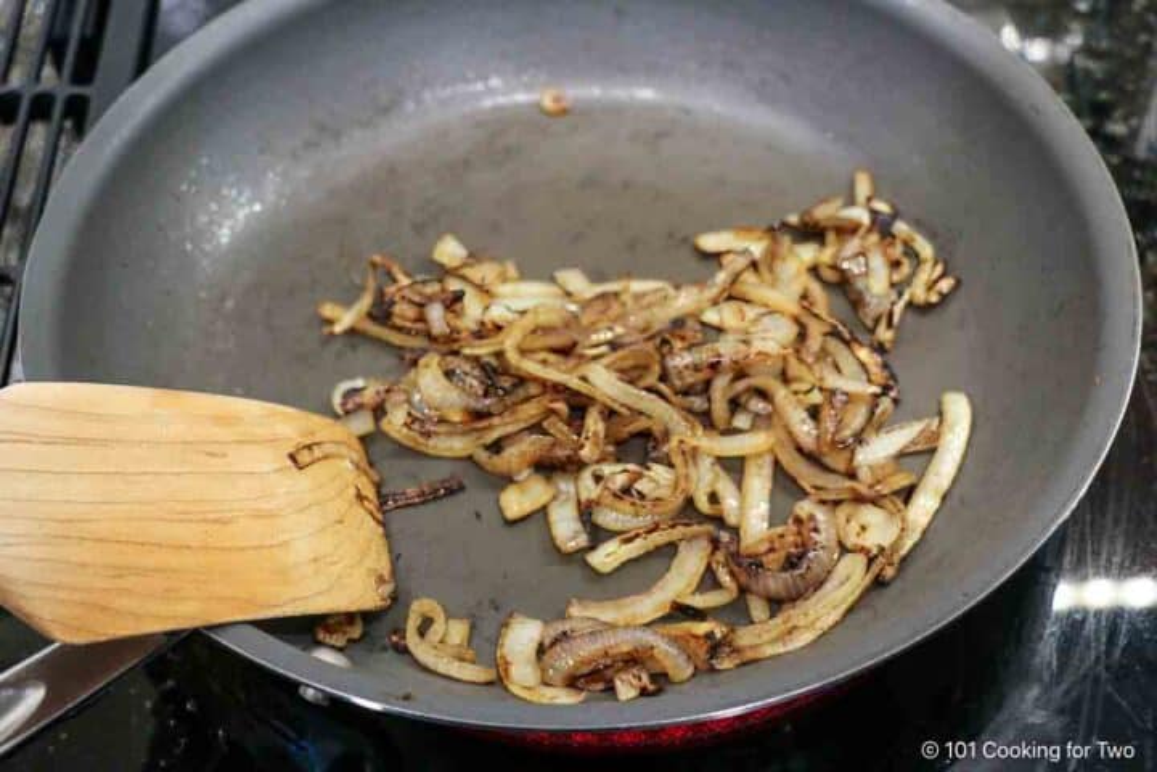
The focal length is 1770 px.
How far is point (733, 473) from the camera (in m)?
0.477
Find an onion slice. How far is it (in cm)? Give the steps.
Location: (934, 476)
Edges: (889, 579), (966, 396)
Span in pixels = √((966 - 889)² + (579 - 396)²) = 199 px
Real span ≈ 5.2 cm
Depth = focal length · real span / span in pixels = 1770 · 5.2 / 199 = 46.3 cm
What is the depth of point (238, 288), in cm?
53.2
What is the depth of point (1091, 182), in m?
0.468
